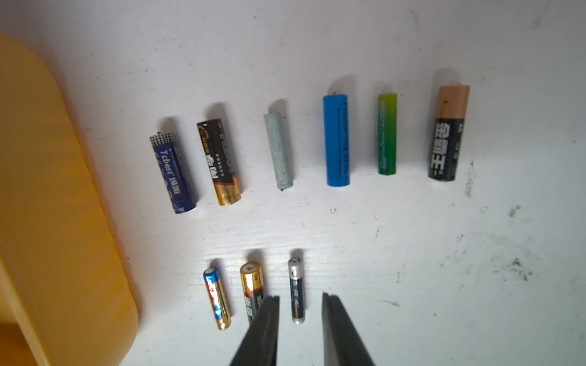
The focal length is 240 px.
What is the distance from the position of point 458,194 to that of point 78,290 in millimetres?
225

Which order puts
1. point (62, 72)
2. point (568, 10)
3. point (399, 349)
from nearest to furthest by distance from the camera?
point (568, 10) < point (62, 72) < point (399, 349)

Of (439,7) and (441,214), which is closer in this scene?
(439,7)

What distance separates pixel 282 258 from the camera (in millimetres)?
164

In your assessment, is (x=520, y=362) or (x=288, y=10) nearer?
(x=288, y=10)

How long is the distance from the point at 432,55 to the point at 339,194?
0.089 metres

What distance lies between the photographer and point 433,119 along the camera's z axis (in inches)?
5.22

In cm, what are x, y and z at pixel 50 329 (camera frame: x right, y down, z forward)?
(-11.6, 6.5, 11.7)

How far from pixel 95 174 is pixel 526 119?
0.268 metres

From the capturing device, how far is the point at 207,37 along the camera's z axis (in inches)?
5.25

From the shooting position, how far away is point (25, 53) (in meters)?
0.133

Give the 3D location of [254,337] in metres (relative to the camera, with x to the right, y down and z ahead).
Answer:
(-0.011, 0.043, 0.072)

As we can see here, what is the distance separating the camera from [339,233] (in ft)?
0.508

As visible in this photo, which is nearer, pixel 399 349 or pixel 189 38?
pixel 189 38

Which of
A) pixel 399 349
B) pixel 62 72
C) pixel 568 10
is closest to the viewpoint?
pixel 568 10

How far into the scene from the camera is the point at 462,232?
147mm

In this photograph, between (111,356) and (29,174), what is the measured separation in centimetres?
11.0

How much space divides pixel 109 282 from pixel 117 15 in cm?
15.4

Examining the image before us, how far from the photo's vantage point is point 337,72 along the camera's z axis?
0.131 meters

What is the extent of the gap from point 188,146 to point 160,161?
0.060 ft

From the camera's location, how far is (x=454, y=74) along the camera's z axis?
0.126m

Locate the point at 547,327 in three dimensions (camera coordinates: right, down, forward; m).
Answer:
(0.171, 0.090, 0.158)

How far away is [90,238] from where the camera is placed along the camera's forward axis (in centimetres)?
14.9
